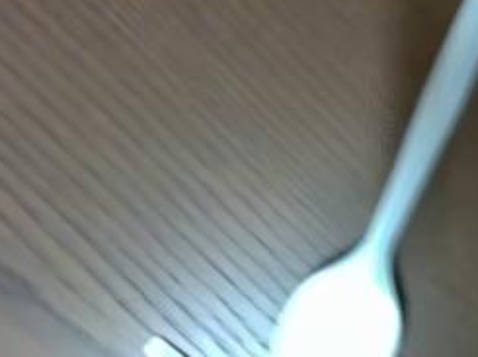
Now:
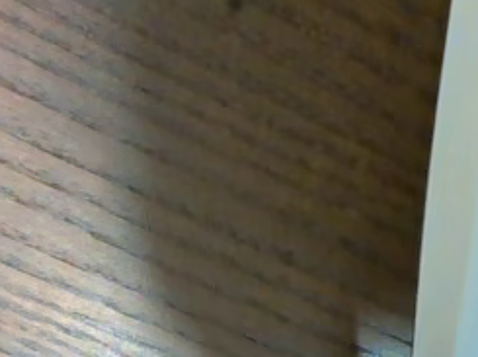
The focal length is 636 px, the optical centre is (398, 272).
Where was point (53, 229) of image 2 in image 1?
[247, 54]
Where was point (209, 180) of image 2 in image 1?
[318, 56]
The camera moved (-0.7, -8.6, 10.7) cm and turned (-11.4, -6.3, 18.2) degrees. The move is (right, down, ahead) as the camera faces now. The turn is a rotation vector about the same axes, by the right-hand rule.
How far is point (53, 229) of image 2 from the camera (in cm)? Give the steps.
Match in image 1: (247, 54)
Lens distortion: small
Without the rotation = (247, 54) rotated by (11.4, 6.3, -18.2) degrees = (225, -36)
Disparity in y = -36 − 229 = -265 px
Pixels from centre = -36 − 272 = -308 px
Depth = (focal length × move down − pixels from centre × move ahead) ÷ disparity = (636 × (-8.6) − (-308) × 10.7) ÷ (-265) = (-5469.6 − (-3295.6)) ÷ (-265) = -2174 ÷ (-265) = 8.2 cm
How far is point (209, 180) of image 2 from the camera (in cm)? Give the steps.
Match in image 1: (318, 56)
Lens distortion: small
Without the rotation = (318, 56) rotated by (11.4, 6.3, -18.2) degrees = (295, -62)
Disparity in y = -62 − 180 = -242 px
Pixels from centre = -62 − 272 = -334 px
Depth = (focal length × move down − pixels from centre × move ahead) ÷ disparity = (636 × (-8.6) − (-334) × 10.7) ÷ (-242) = (-5469.6 − (-3573.8)) ÷ (-242) = -1895.8 ÷ (-242) = 7.8 cm
